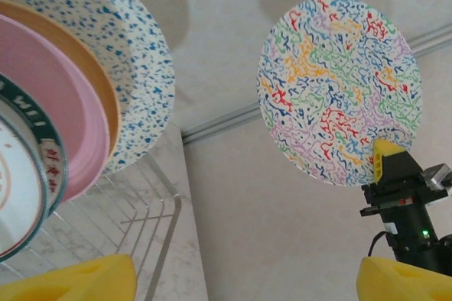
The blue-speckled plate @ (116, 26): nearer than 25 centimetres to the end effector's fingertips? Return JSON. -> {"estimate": false}
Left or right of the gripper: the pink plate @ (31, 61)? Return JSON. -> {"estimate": "left"}
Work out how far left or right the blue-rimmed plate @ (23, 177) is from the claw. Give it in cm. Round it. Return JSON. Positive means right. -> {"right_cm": -18}
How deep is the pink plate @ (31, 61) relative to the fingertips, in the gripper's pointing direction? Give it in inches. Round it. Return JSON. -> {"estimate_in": 8}
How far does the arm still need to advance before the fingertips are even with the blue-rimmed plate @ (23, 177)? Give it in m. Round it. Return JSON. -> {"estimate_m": 0.13}
